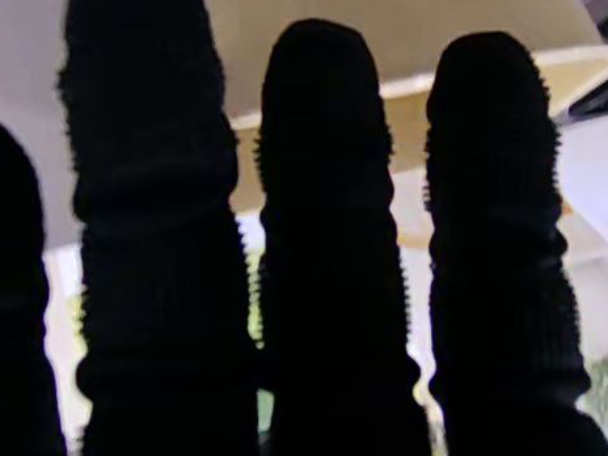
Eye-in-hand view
The image puts the spot at (42, 55) at a depth of 233 millimetres.
As the crow flies, the spot at (55, 112) to the spot at (557, 36) is 186 millimetres.
Relative to the spot at (55, 112), the spot at (62, 326) is further back by 193 millimetres.
